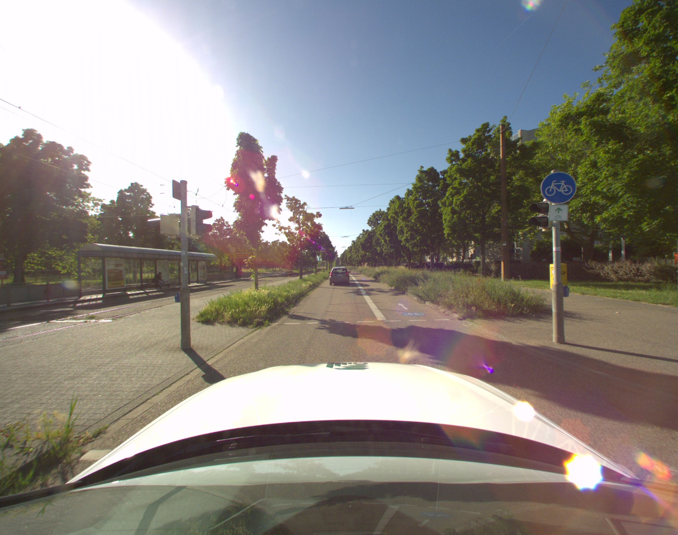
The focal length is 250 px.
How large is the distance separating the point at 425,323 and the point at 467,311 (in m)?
1.49

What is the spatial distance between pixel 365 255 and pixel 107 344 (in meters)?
74.2

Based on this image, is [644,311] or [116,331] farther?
[644,311]

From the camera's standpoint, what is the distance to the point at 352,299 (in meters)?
11.8

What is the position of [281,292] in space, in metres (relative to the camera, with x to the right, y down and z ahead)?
(-2.81, 1.20, 11.40)

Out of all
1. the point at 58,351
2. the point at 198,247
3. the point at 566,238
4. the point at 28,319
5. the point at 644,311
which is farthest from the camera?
the point at 198,247

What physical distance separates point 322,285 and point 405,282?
939cm

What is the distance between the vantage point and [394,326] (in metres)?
6.44

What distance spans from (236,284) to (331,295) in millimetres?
14214

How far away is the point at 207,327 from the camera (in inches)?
267

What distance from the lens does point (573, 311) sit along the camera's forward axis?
23.7 feet

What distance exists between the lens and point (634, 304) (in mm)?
7731

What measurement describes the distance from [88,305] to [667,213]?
853 inches

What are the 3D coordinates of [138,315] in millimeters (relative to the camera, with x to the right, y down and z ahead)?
(-6675, 1604, 8247)

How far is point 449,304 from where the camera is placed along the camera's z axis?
8.08 metres

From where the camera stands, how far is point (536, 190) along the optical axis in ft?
15.7

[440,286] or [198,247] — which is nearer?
[440,286]

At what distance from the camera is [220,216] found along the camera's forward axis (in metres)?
57.8

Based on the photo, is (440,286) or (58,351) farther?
(440,286)

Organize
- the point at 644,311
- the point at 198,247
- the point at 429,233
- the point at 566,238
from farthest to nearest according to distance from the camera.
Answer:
the point at 198,247, the point at 566,238, the point at 429,233, the point at 644,311

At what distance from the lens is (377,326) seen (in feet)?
21.4

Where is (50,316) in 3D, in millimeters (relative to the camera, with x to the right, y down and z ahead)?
(-9911, 1696, 8569)

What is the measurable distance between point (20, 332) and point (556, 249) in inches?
1939
